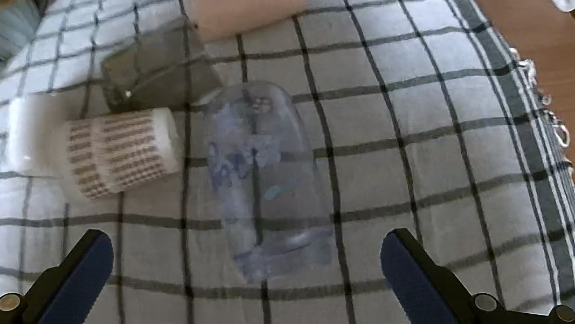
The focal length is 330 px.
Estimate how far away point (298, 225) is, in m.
0.177
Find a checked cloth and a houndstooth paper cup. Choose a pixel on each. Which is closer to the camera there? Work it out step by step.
Checked cloth: pixel (431, 129), depth ≈ 24.3 cm
Houndstooth paper cup: pixel (102, 156), depth ≈ 22.1 cm
Depths: 22.1 < 24.3
Closer to the camera: houndstooth paper cup
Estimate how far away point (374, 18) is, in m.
0.305
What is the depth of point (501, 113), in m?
0.234
